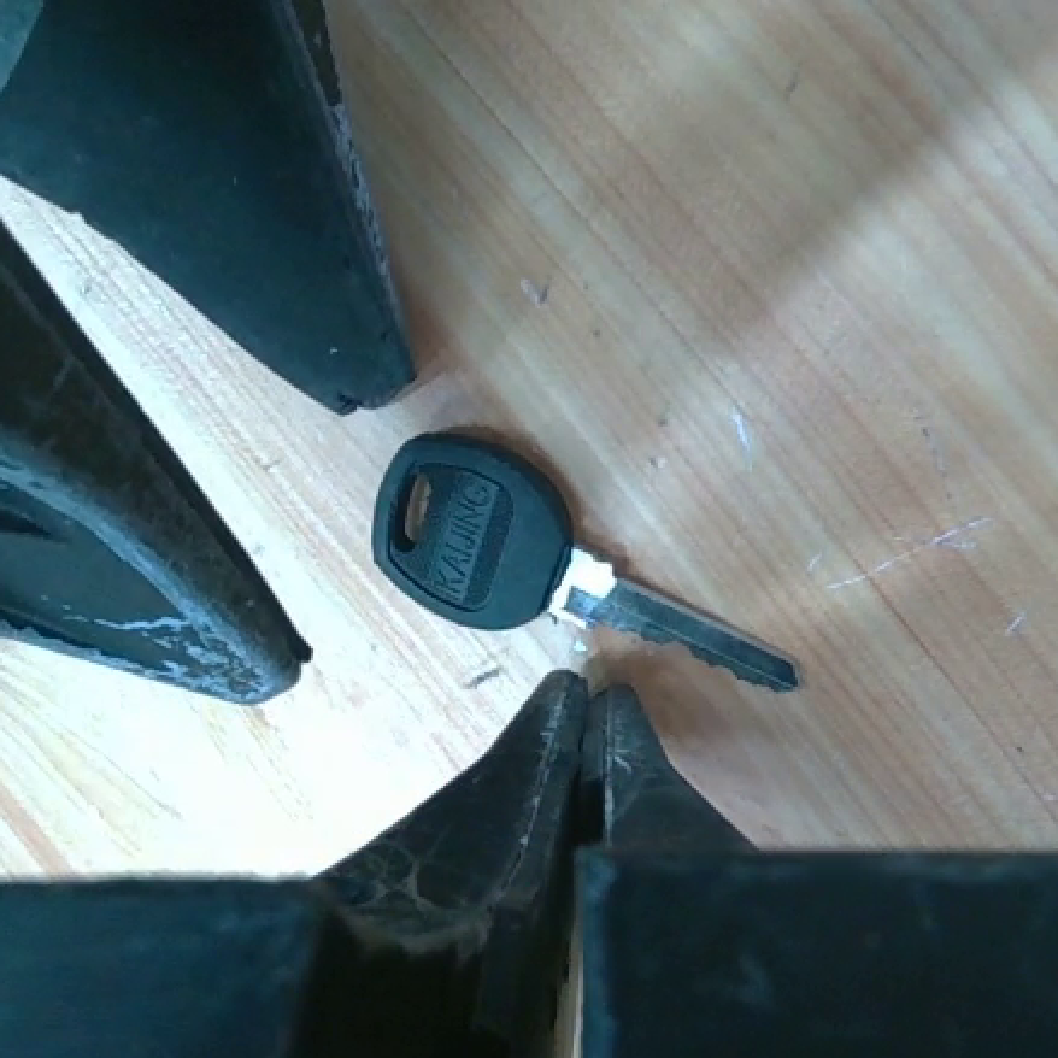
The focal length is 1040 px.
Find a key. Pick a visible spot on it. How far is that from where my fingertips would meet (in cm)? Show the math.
Where the fingertips would meet: pixel (589, 698), depth ≈ 14.9 cm
Key: pixel (473, 543), depth ≈ 14.6 cm
Ahead = object depth − fingertip depth = 14.6 − 14.9 = -0.3 cm
Right of the fingertips ≈ -1.6 cm
Down from the fingertips ≈ -2.2 cm
Total distance = √(ahead² + right² + down²) = √((-0.3)² + (-1.6)² + (-2.2)²) = 2.7 cm
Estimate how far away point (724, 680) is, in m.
0.145
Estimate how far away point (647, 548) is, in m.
0.142
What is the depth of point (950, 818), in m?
0.140
